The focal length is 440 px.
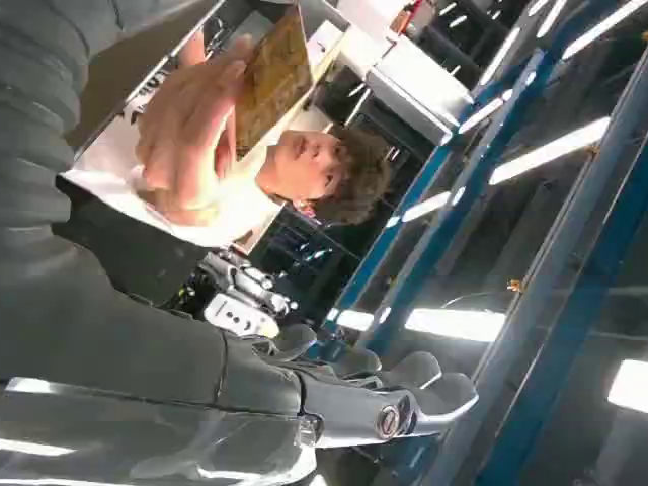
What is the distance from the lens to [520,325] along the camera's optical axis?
2.60 metres

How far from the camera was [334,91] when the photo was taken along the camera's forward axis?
147.27 inches

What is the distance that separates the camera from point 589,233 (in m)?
2.68

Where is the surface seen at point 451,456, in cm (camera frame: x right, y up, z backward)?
(72.9, -122.0, -242.6)

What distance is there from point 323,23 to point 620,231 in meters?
2.25

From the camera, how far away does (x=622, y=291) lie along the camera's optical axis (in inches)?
89.40

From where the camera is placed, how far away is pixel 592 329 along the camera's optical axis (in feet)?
7.56

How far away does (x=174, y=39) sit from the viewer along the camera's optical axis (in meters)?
0.39

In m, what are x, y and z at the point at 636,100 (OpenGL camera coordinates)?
(2.147, 0.982, -2.799)

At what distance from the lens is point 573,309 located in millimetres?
2289

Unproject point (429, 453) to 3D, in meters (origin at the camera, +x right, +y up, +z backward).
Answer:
(0.596, -1.180, -2.394)

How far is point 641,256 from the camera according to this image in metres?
2.29

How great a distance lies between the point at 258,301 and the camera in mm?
2271
